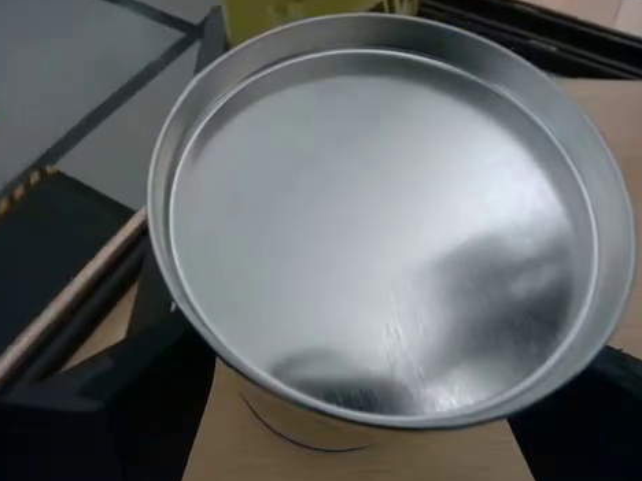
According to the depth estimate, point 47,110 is 165.3 centimeters from the camera.
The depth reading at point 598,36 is 46.0 centimeters.
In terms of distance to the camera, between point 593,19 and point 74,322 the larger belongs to point 593,19.
